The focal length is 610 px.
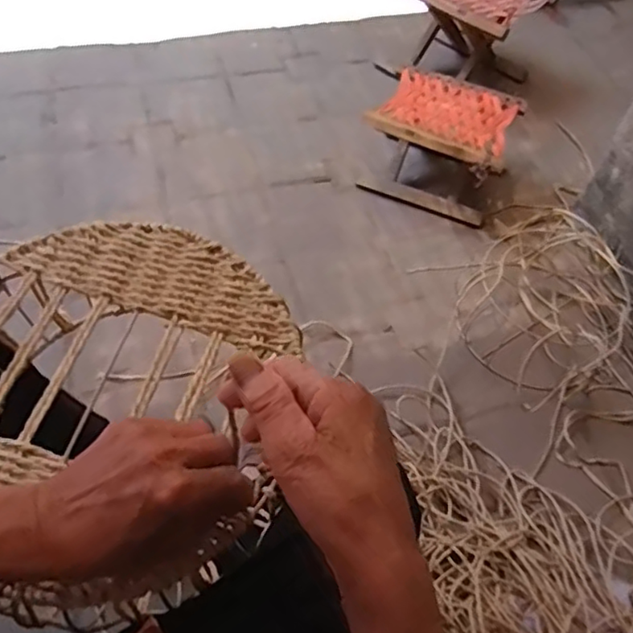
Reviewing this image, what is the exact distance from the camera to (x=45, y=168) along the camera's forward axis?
52.43 inches

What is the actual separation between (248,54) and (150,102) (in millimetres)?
323

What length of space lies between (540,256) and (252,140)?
2.317 feet

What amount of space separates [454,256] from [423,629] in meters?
1.041

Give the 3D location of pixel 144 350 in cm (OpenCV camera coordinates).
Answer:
(-30.4, 5.9, 108.3)

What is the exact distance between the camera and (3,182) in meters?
1.314

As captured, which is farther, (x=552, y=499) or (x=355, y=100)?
(x=355, y=100)

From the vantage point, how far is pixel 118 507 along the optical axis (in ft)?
1.102

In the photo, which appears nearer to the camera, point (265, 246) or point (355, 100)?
point (265, 246)

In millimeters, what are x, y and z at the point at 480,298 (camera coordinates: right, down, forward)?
(296, -34, 1082)

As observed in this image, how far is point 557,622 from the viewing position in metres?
0.817

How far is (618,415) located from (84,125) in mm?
1285

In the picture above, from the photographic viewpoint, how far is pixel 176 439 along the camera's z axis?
365 mm

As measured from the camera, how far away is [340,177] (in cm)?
136.7

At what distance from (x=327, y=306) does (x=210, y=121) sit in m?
0.578

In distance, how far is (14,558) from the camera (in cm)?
32.1

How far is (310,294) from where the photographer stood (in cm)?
121.0

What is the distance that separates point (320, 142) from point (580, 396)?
0.800 metres

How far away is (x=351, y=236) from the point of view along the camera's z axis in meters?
1.229

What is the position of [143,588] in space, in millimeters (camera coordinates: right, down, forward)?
(-109, 172, 387)

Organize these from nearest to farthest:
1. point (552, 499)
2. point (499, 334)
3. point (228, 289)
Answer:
point (228, 289)
point (552, 499)
point (499, 334)

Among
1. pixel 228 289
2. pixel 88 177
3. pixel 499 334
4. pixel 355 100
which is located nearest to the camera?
pixel 228 289

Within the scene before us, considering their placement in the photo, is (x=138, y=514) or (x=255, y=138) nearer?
(x=138, y=514)
